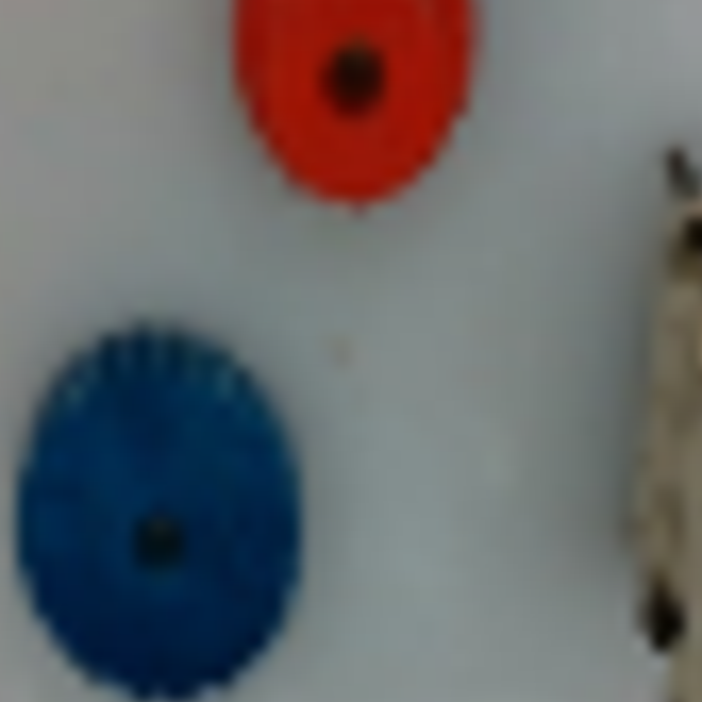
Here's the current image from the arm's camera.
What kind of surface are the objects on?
They are on a plain, light grey surface.
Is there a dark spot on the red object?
Yes, the red object has a dark round spot on it.
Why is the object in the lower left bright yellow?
It isn't yellow; the object in the lower left is dark blue.
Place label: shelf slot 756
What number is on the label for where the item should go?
Shelf slot 756
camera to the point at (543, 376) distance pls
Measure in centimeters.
26.2 centimetres
